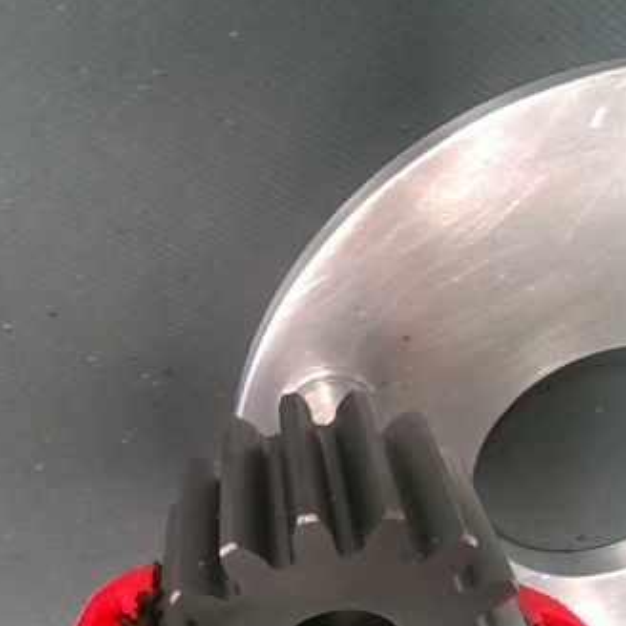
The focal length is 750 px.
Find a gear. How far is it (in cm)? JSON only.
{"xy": [340, 588], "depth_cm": 7.9}
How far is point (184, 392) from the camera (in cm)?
13.0
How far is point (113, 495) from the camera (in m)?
0.14
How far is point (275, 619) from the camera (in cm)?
8.1
